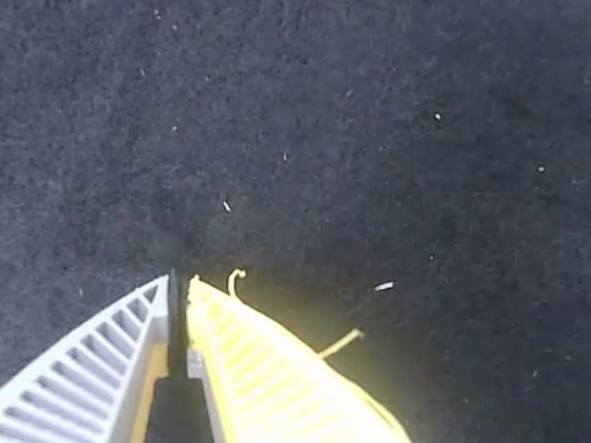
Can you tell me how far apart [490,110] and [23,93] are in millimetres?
107

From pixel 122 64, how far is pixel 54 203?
1.37 inches

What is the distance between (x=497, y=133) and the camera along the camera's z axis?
147mm

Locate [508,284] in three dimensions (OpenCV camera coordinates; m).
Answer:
(0.048, 0.014, 0.146)

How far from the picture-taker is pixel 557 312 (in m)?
0.147

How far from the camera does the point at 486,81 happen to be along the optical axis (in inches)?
5.81

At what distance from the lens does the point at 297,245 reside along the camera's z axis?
0.139 meters

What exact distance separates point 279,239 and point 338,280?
0.016 meters

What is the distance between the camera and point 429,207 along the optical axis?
144 mm

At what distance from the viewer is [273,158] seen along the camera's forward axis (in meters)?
0.139

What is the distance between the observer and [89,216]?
133 mm

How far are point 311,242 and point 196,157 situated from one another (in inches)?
1.27

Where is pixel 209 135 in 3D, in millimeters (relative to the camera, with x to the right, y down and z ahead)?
(-19, -19, 137)

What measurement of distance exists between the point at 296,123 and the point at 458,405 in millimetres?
73

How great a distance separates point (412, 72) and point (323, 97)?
2.2 centimetres

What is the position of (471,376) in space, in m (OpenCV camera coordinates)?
(0.039, 0.034, 0.143)

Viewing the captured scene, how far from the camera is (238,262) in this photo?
0.137m

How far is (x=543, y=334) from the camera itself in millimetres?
146
